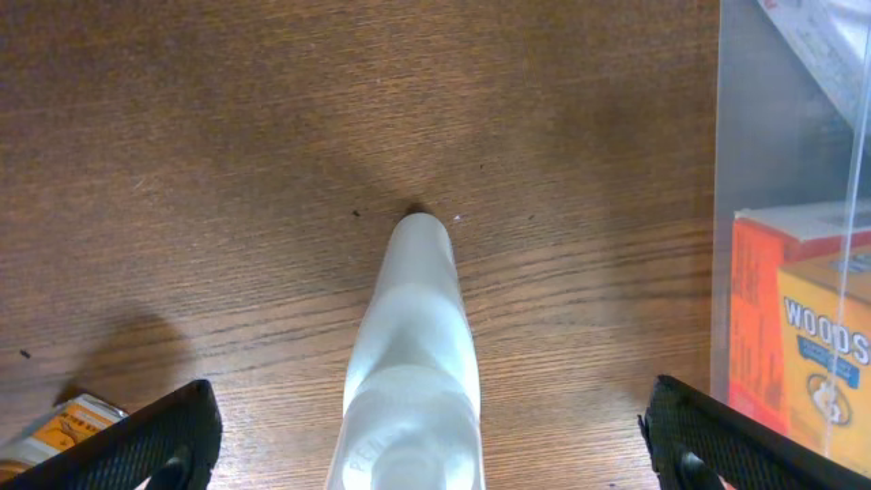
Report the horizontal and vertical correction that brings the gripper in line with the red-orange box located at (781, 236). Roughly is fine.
13 cm to the right / 1 cm up

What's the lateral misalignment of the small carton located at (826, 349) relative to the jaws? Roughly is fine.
12 cm to the right

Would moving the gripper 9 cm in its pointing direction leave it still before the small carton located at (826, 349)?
no

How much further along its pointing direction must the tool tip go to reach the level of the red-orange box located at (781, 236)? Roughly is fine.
7 cm

